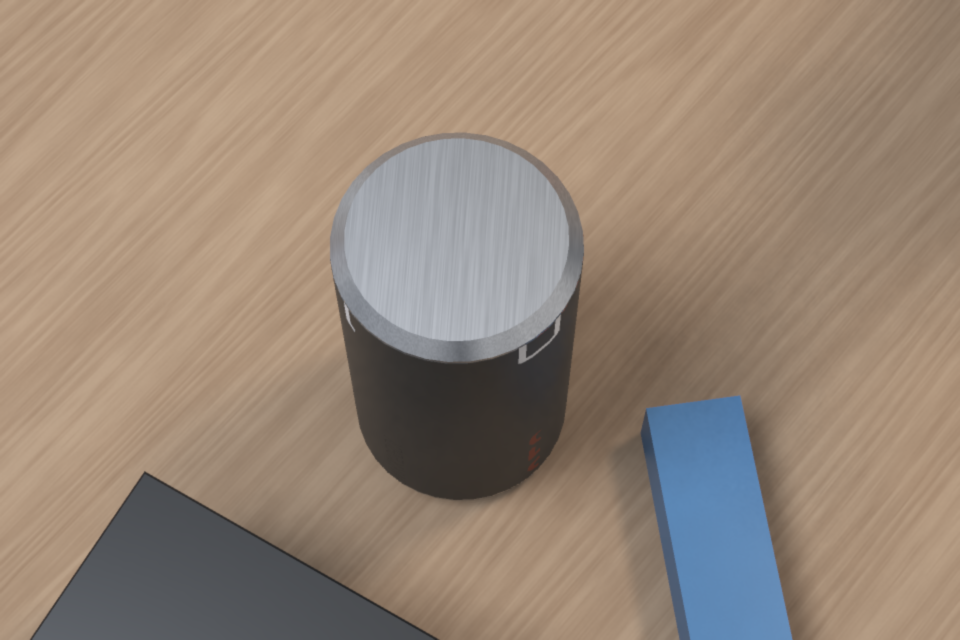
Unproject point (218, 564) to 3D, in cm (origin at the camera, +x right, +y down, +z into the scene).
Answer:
(-6.9, 6.5, 49.4)

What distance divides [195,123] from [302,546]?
154 millimetres

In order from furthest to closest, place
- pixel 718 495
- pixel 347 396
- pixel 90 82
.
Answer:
pixel 90 82, pixel 347 396, pixel 718 495

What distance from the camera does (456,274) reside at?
1.560 feet

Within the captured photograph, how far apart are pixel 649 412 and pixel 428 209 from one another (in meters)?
0.12

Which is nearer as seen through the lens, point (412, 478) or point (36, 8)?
point (412, 478)

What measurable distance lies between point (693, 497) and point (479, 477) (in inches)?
2.53

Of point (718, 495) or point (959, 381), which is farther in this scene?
point (959, 381)

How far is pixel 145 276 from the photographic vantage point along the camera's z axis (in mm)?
610

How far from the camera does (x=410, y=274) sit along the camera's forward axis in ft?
1.56

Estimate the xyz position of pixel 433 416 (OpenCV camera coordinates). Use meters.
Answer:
(-0.013, 0.026, 0.508)

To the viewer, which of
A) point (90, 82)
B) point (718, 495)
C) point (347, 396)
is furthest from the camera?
point (90, 82)

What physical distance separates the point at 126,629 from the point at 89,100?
21.9 cm

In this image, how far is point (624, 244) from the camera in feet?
2.02

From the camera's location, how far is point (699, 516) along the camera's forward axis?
1.817 feet

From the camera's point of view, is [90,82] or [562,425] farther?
[90,82]

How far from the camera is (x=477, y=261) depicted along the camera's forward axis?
0.48 metres

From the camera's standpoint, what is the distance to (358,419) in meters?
0.58

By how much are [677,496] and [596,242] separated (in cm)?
10.0

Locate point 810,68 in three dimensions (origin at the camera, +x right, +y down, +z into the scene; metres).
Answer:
(0.114, -0.086, 0.641)

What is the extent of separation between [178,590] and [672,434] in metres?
0.16

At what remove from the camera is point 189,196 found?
0.62 m

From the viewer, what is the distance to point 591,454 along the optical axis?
0.58 metres
